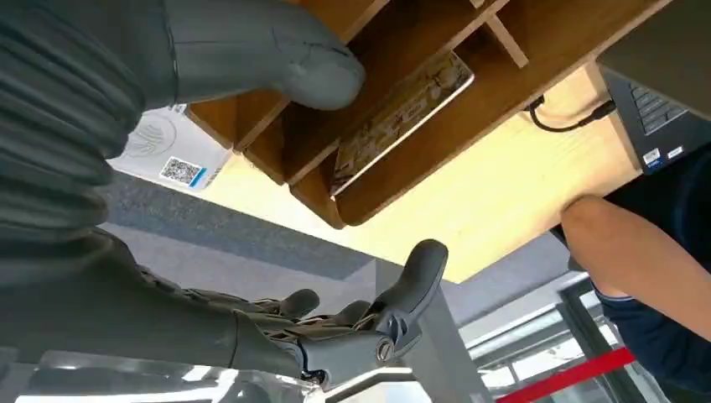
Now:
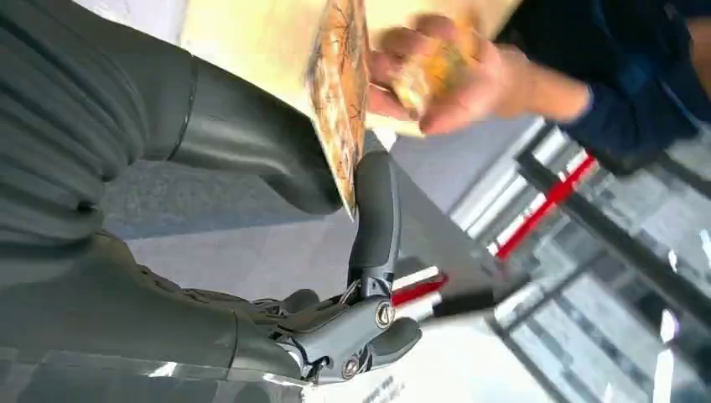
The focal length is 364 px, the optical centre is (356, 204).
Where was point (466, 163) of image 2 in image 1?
[506, 279]
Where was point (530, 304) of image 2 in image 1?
out of view
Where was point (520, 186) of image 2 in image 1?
[553, 320]
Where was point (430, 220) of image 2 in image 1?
[443, 340]
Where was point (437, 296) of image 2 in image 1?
out of view
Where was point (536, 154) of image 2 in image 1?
[579, 296]
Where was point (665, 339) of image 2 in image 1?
out of view
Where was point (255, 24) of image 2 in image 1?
hidden
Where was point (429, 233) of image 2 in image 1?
[436, 356]
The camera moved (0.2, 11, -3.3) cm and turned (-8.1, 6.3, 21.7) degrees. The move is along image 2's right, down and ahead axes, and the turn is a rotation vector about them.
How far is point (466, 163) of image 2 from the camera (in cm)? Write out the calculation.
In image 1: (506, 279)
Lens distortion: small
Without the rotation = (506, 279) rotated by (8.1, -6.3, -21.7) degrees = (467, 176)
Shift in y = 176 - 163 = 13 px
Pixels from centre = 176 - 204 = -28 px
Depth = (focal length · move down - pixels from centre · move ahead) / shift = (364 · 11 - (-28) · (-3.3)) / 13 = (4004 - 92.4) / 13 = 3911.6 / 13 = 300.9 cm
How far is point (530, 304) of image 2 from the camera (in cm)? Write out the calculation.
In image 1: out of view, so can't triangulate
Depth ≈ 367.5 cm
